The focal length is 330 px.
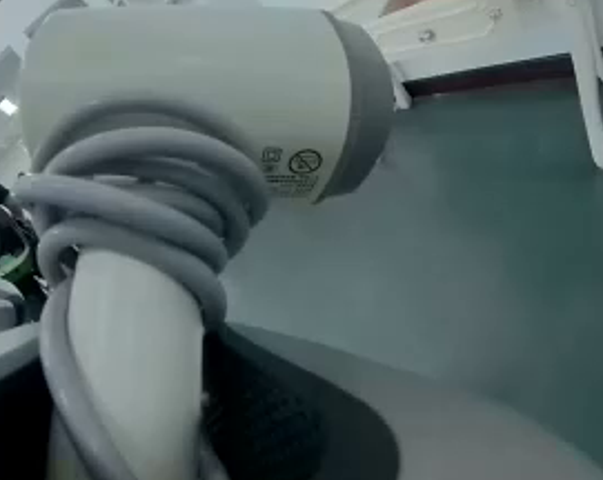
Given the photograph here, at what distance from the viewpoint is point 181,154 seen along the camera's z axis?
0.291 ft

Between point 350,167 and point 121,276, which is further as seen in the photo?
point 350,167

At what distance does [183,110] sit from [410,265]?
4.351ft

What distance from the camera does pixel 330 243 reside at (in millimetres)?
1616

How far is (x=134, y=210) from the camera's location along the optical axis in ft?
0.265

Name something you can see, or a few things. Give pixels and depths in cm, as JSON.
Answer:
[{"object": "white hair dryer", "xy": [201, 127], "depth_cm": 9.5}]

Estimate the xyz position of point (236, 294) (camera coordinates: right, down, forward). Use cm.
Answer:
(-31.2, 28.1, 173.4)

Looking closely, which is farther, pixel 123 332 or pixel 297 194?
pixel 297 194

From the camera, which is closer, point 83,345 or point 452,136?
point 83,345

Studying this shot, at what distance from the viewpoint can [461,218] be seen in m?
1.311

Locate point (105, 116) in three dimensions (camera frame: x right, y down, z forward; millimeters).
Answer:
(-55, -36, 81)

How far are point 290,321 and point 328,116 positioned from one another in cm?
141.1

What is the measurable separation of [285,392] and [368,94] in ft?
0.324

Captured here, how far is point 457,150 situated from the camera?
149.1 cm

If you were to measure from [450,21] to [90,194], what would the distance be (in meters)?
0.897

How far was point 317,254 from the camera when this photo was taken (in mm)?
1620

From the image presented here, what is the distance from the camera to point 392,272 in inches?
53.71

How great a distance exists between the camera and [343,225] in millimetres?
1640
